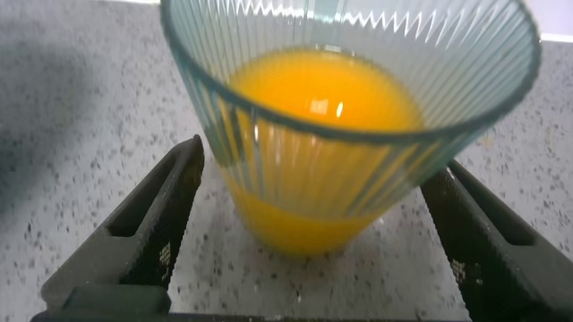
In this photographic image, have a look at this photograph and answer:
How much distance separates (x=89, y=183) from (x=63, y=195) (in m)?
0.013

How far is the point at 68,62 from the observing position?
20.1 cm

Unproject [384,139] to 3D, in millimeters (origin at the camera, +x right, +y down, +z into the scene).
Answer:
(16, -4, 47)

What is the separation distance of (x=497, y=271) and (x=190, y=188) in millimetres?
96

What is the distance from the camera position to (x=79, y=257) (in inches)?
2.73

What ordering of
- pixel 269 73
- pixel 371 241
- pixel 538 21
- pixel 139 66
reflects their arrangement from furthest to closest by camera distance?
pixel 538 21
pixel 139 66
pixel 371 241
pixel 269 73

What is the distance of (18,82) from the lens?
0.618 ft

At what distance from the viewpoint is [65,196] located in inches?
5.87

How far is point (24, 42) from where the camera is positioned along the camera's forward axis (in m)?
0.209

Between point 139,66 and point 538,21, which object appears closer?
point 139,66

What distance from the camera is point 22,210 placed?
0.471 feet

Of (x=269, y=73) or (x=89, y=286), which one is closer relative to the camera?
(x=89, y=286)

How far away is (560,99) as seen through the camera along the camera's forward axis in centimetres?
20.9

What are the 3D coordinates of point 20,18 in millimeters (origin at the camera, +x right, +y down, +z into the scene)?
(-204, -113, 222)

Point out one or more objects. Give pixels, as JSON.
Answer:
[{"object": "liquid", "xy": [321, 94]}, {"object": "cup", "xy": [358, 153]}]

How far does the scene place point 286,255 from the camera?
140 mm

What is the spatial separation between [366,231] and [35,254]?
0.159 m
